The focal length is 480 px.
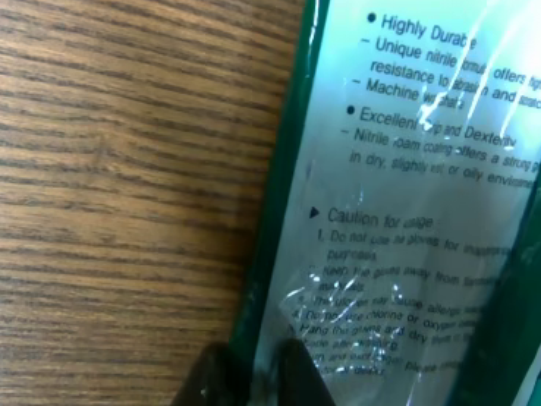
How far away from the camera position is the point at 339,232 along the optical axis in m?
0.094

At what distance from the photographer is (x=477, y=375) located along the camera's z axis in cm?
11.0

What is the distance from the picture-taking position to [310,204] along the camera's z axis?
0.092 m

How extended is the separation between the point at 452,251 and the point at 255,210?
42 mm

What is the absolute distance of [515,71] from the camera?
94 mm

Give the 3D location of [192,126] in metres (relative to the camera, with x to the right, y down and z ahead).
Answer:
(-0.014, -0.014, 0.085)

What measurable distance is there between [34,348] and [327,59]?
0.075 metres

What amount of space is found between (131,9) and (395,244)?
6.5cm

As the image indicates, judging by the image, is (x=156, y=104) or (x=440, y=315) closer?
(x=156, y=104)

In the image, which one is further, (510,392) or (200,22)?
(510,392)

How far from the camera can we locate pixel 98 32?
0.076 m

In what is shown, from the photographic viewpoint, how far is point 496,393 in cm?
11.2

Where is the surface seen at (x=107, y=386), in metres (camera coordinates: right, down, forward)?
(-0.032, 0.036, 0.091)

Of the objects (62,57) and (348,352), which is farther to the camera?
(348,352)

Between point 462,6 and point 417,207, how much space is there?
38mm

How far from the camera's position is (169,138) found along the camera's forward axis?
0.275 ft

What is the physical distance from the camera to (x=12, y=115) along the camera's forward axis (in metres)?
0.074

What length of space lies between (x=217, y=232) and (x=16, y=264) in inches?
1.40

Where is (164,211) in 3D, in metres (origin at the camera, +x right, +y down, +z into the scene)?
(-0.019, 0.002, 0.087)

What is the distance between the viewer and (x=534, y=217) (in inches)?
4.10

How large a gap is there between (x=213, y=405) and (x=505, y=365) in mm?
76
